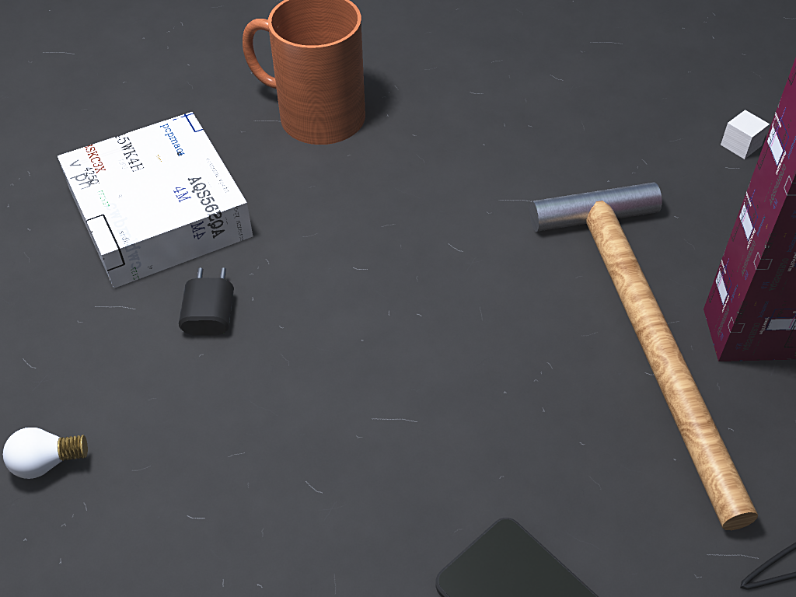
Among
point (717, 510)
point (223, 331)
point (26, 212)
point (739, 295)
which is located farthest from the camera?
point (26, 212)

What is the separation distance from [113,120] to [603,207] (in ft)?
1.552

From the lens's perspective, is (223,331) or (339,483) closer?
(339,483)

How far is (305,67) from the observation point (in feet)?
2.838

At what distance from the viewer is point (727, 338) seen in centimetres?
74.9

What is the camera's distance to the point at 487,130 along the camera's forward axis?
945 mm

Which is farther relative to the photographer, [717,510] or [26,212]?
[26,212]

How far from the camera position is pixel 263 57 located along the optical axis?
1019mm

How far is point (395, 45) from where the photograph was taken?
1029mm

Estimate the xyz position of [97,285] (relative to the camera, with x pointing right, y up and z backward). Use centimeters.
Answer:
(-25.0, 1.1, -82.7)

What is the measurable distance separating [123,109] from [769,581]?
0.705m

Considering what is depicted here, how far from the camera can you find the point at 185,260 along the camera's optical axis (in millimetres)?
840

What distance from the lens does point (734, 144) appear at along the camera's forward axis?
3.004 ft

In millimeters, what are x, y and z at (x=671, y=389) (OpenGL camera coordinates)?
(201, -67, -731)

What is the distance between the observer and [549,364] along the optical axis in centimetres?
77.2

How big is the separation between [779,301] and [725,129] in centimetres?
25.5

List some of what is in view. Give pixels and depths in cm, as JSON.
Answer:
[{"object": "cube", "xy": [745, 134], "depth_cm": 90.0}, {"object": "charger", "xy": [206, 305], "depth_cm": 78.2}]

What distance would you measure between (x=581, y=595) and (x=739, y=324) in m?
0.236
